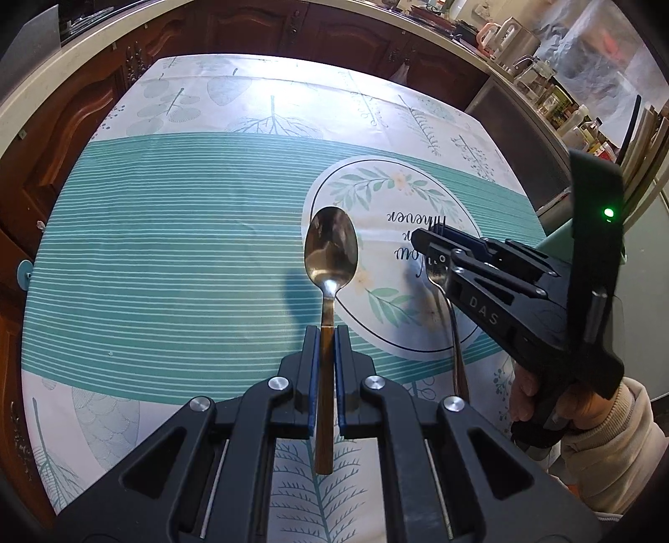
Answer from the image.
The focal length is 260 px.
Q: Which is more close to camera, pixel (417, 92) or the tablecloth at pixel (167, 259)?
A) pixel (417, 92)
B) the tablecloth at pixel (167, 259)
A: B
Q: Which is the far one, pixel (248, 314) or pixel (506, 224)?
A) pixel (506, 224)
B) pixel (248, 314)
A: A
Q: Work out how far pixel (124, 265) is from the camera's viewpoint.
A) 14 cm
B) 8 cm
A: A
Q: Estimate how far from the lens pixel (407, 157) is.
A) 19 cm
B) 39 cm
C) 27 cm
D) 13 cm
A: C
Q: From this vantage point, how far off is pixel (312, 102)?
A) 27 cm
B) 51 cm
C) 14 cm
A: A
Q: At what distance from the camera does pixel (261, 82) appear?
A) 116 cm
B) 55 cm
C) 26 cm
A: C
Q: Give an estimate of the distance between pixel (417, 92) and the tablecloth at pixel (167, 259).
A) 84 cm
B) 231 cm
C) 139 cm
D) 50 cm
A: D
